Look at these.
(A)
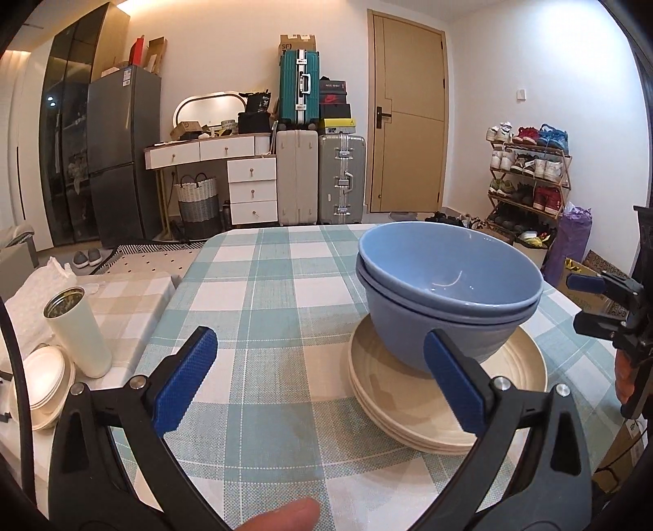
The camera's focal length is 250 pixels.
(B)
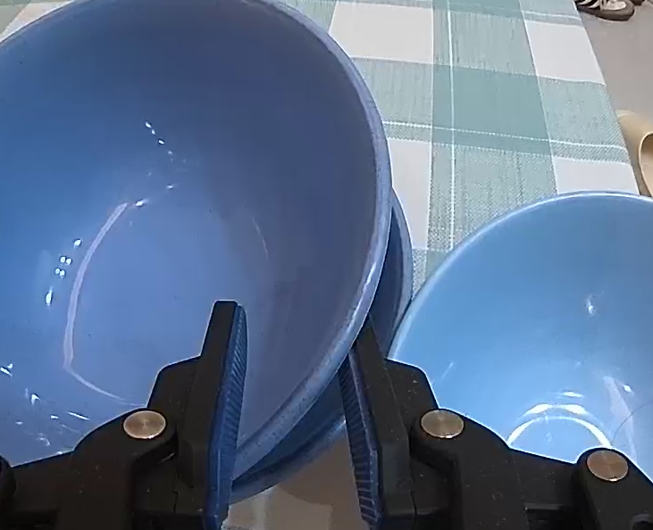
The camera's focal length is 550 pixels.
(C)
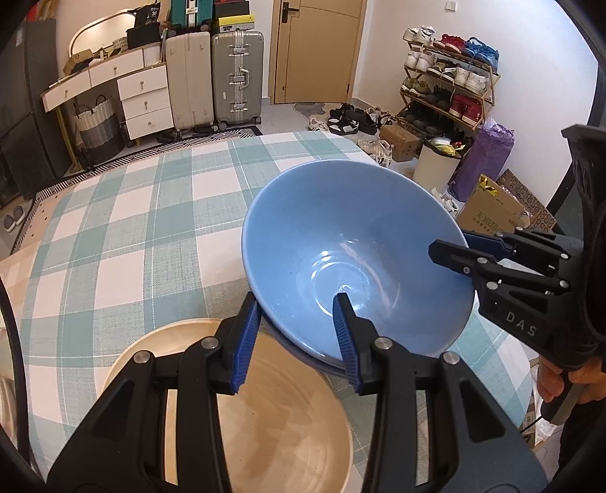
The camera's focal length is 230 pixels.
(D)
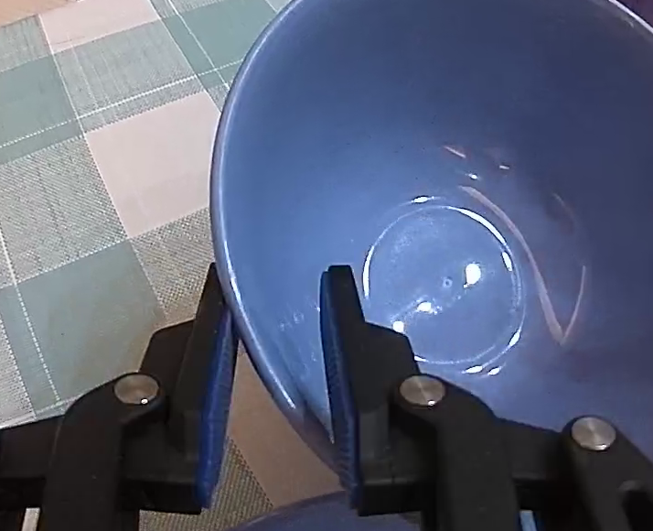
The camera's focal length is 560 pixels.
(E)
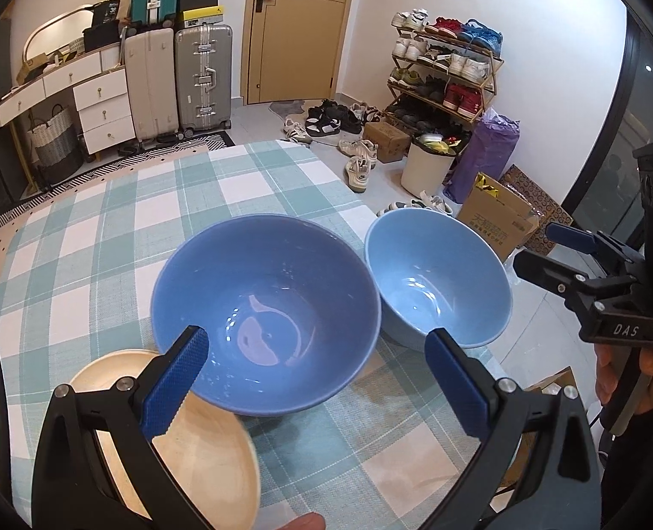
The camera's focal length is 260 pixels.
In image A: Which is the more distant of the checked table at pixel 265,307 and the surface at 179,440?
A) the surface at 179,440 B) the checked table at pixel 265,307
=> B
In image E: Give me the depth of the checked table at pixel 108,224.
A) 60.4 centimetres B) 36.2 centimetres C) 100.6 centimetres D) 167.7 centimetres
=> B
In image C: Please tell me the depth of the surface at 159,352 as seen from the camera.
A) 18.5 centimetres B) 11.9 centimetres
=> A
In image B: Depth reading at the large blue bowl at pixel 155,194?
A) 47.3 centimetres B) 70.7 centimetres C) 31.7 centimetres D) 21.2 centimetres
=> D
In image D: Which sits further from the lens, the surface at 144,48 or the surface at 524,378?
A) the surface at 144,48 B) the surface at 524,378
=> A
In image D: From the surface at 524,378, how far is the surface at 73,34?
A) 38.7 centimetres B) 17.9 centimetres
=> A
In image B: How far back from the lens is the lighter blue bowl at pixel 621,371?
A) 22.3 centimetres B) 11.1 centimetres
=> A
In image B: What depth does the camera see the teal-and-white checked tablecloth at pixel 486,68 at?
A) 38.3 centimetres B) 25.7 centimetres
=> A
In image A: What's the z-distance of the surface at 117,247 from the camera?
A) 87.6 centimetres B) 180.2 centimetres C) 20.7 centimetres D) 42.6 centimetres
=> B
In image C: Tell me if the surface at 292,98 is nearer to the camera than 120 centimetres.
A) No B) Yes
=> A
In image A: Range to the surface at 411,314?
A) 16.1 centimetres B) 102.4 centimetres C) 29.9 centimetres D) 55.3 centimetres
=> A
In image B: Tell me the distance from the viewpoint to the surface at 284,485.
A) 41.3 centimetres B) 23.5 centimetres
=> B
